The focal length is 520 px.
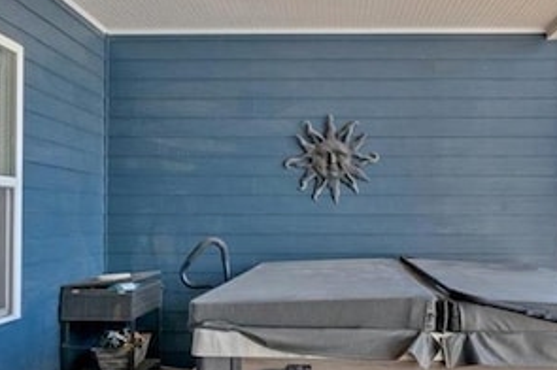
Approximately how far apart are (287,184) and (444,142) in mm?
1439

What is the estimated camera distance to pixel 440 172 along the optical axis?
4505 millimetres

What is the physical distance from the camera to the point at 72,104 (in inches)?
172

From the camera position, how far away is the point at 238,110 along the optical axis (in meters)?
4.76

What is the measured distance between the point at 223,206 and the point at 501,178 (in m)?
2.48

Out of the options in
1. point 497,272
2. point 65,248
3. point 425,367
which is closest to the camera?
point 425,367

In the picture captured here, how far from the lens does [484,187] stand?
444cm

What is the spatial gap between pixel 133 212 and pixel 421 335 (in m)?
3.36

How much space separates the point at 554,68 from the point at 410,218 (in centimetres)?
182

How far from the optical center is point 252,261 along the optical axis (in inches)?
183

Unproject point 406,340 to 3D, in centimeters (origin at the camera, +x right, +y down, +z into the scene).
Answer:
(54, 65, 208)

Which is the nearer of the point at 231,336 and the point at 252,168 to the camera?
the point at 231,336

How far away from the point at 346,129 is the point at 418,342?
9.13 feet

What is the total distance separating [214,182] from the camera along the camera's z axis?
187 inches

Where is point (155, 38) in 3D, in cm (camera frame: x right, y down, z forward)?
(-108, -130, 491)

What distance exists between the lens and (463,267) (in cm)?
360

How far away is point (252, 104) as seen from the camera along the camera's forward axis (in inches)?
187

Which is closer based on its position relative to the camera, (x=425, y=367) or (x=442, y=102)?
(x=425, y=367)

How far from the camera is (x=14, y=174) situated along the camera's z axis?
3.64m

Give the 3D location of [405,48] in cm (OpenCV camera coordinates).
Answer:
(115, -121, 463)

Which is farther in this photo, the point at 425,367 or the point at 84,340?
the point at 84,340

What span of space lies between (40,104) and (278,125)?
186cm

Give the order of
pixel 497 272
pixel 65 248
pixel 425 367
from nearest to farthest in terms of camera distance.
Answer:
pixel 425 367 < pixel 497 272 < pixel 65 248
